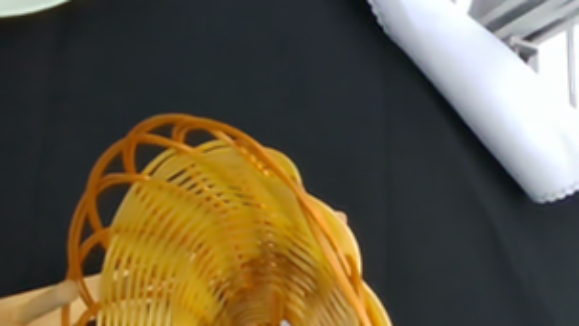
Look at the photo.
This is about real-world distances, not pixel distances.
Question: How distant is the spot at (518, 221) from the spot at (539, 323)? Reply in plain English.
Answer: The real-world distance between the spot at (539, 323) and the spot at (518, 221) is approximately 74 mm.

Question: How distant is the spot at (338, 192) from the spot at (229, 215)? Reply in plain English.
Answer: The real-world distance between the spot at (229, 215) and the spot at (338, 192) is approximately 302 mm.

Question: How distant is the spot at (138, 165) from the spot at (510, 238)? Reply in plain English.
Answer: The real-world distance between the spot at (510, 238) and the spot at (138, 165) is approximately 268 mm.

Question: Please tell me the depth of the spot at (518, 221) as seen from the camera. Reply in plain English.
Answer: Relative to the camera, the spot at (518, 221) sits at a depth of 611 mm.

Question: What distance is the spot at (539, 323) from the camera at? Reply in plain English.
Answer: The z-distance from the camera to the spot at (539, 323) is 598 mm.

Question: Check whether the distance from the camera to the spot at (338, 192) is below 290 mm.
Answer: nope

